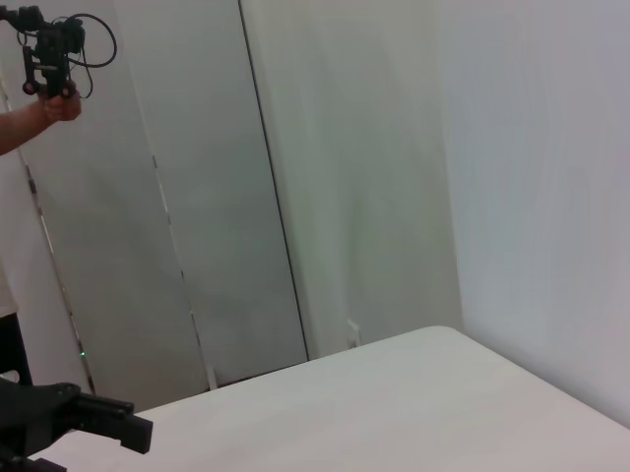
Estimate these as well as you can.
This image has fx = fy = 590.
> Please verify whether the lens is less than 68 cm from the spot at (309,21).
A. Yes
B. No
B
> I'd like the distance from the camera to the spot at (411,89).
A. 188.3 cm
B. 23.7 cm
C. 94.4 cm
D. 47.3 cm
C
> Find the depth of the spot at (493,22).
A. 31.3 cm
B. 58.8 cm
B
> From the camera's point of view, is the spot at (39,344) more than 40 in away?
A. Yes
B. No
A
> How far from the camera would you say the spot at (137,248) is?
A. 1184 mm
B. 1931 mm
B
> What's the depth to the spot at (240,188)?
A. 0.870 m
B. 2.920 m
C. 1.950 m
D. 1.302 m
C
